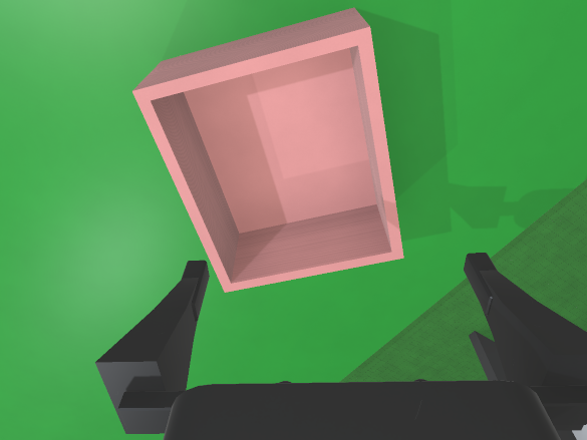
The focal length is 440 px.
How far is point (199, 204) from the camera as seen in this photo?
0.921 ft

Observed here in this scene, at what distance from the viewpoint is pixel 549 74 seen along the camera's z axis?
0.970 feet

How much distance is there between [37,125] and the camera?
31.3 cm

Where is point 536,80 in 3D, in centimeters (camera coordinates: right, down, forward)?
(16.5, -9.5, 29.8)

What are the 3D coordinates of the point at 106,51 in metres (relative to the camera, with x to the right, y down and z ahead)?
(-0.123, -0.111, 0.284)

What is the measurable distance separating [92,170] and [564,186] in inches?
14.50

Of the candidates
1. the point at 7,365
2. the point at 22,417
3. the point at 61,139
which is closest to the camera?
the point at 61,139

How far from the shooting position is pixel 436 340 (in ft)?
5.510

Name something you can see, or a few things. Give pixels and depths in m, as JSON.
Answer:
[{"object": "bin", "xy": [279, 150], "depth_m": 0.322}]

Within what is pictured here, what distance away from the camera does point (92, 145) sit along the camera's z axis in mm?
322

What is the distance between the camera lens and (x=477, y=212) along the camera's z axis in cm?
35.8

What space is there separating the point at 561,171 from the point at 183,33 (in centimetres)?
29.5

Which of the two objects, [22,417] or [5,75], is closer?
[5,75]

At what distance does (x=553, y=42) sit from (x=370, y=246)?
0.178 meters

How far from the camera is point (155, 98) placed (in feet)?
0.777

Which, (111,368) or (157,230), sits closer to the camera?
(111,368)

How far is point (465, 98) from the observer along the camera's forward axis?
0.304 metres

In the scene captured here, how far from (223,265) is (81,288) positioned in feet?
0.588
